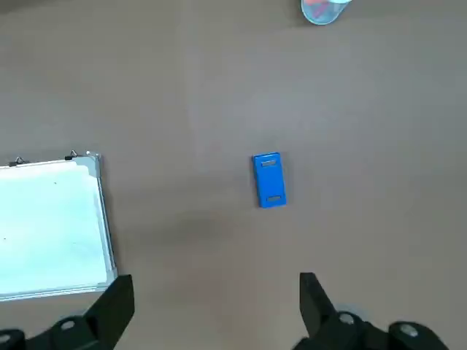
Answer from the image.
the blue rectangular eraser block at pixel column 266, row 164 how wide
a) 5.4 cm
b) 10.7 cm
a

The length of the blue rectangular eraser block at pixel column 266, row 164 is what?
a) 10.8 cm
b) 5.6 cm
a

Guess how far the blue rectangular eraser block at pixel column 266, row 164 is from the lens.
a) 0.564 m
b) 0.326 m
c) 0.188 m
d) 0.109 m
a

